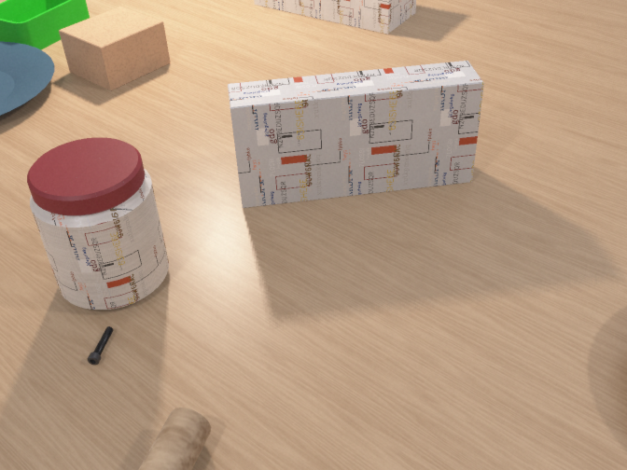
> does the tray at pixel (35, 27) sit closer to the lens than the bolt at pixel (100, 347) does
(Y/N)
N
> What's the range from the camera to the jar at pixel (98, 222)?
17.7 inches
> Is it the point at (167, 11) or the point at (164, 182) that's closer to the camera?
the point at (164, 182)
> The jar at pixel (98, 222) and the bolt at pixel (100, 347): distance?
3.2 inches
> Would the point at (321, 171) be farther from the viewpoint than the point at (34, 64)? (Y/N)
N
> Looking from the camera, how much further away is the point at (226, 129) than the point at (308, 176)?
4.3 inches
